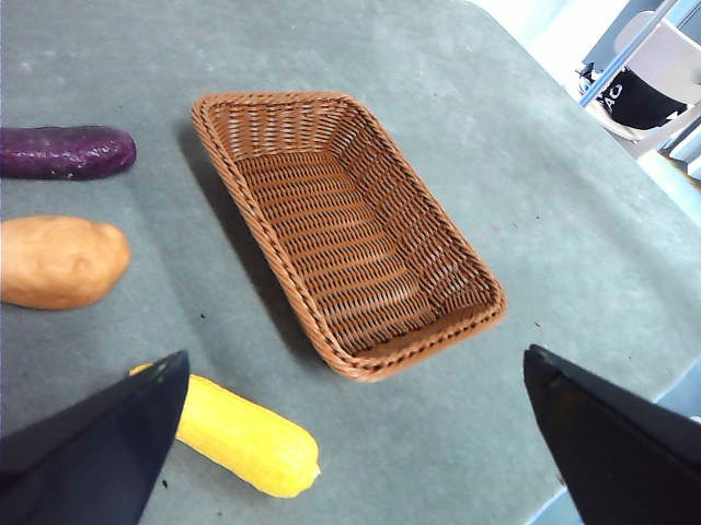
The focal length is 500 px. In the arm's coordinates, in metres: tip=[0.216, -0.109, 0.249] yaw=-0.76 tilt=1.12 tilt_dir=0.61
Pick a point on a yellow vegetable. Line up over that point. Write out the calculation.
Yellow vegetable: pixel (268, 451)
Spot straight below the gripper: below the picture
Gap right in the picture: about 0.019 m
Gap up in the picture: about 0.055 m
Picture right, in the arm's axes = (cos(yaw), sin(yaw)) = (cos(-0.76), sin(-0.76)) = (0.725, -0.689)
Picture up, in the arm's axes = (-sin(yaw), cos(yaw)) = (0.689, 0.725)
Move = gap right * picture right + gap up * picture up = 0.019 * (0.725, -0.689) + 0.055 * (0.689, 0.725) = (0.052, 0.027) m
Target = tip + move = (0.216, -0.109) + (0.052, 0.027) = (0.268, -0.082) m
Distance to move = sqrt(0.052^2 + 0.027^2) = 0.059 m
Lined up before the move (within 0.02 m)? 0.059 >= 0.02, so no
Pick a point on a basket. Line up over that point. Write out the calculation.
Basket: pixel (386, 284)
Spot straight below the gripper: below the picture
Gap right in the picture: about 0.119 m
Gap up in the picture: about 0.237 m
Picture right, in the arm's axes = (cos(yaw), sin(yaw)) = (cos(-0.76), sin(-0.76)) = (0.725, -0.689)
Picture up, in the arm's axes = (-sin(yaw), cos(yaw)) = (0.689, 0.725)
Move = gap right * picture right + gap up * picture up = 0.119 * (0.725, -0.689) + 0.237 * (0.689, 0.725) = (0.250, 0.090) m
Target = tip + move = (0.216, -0.109) + (0.250, 0.090) = (0.466, -0.019) m
Distance to move = sqrt(0.250^2 + 0.090^2) = 0.266 m
Lined up before the move (within 0.02 m)? 0.266 >= 0.02, so no
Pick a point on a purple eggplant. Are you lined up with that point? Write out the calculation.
Purple eggplant: pixel (81, 152)
Spot straight below the gripper: below the picture
Gap right in the picture: about -0.156 m
Gap up in the picture: about 0.269 m
Picture right, in the arm's axes = (cos(yaw), sin(yaw)) = (cos(-0.76), sin(-0.76)) = (0.725, -0.689)
Picture up, in the arm's axes = (-sin(yaw), cos(yaw)) = (0.689, 0.725)
Move = gap right * picture right + gap up * picture up = -0.156 * (0.725, -0.689) + 0.269 * (0.689, 0.725) = (0.072, 0.303) m
Target = tip + move = (0.216, -0.109) + (0.072, 0.303) = (0.288, 0.194) m
Distance to move = sqrt(0.072^2 + 0.303^2) = 0.311 m
Lined up (within 0.02 m)? 0.311 >= 0.02, so no
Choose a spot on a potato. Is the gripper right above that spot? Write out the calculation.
Potato: pixel (61, 261)
Spot straight below the gripper: below the picture
Gap right in the picture: about -0.128 m
Gap up in the picture: about 0.148 m
Picture right, in the arm's axes = (cos(yaw), sin(yaw)) = (cos(-0.76), sin(-0.76)) = (0.725, -0.689)
Picture up, in the arm's axes = (-sin(yaw), cos(yaw)) = (0.689, 0.725)
Move = gap right * picture right + gap up * picture up = -0.128 * (0.725, -0.689) + 0.148 * (0.689, 0.725) = (0.009, 0.195) m
Target = tip + move = (0.216, -0.109) + (0.009, 0.195) = (0.225, 0.086) m
Distance to move = sqrt(0.009^2 + 0.195^2) = 0.195 m
Lined up (within 0.02 m)? 0.195 >= 0.02, so no
